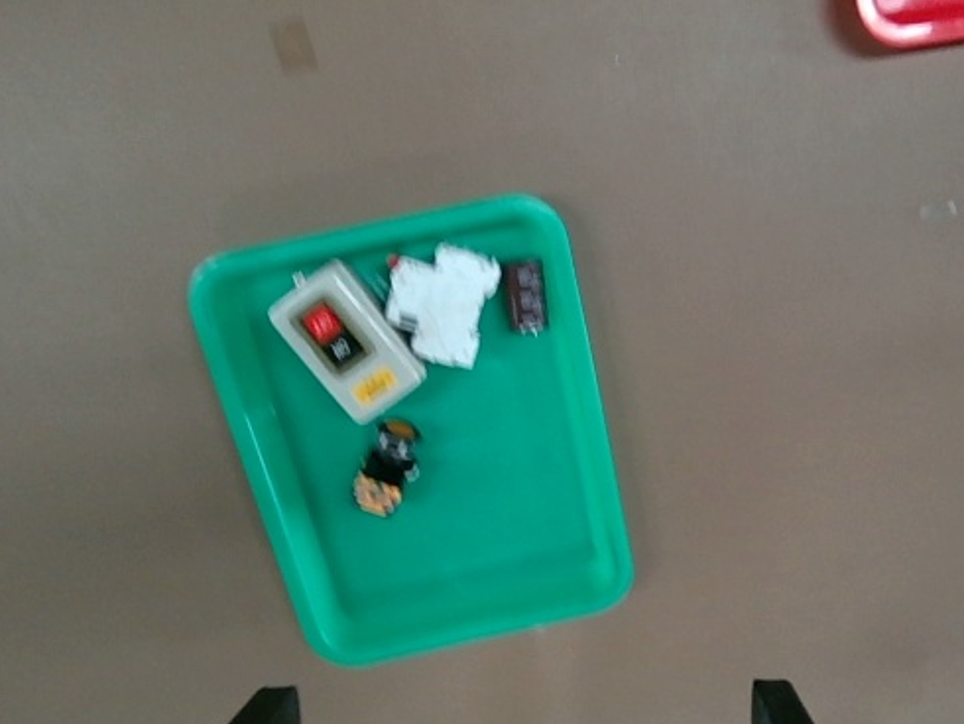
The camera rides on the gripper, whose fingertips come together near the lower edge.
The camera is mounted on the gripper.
Prompt: how far forward along the tool axis is the yellow label relative to the finger tips
Use metres.
Response: 0.362

Prompt: State the up/down offset of the yellow label from the gripper's pointing line in the end effector's frame. Use metres. Positive means down.
Response: -0.051

Prompt: Is the gripper more to the left than the yellow label is?
Response: no

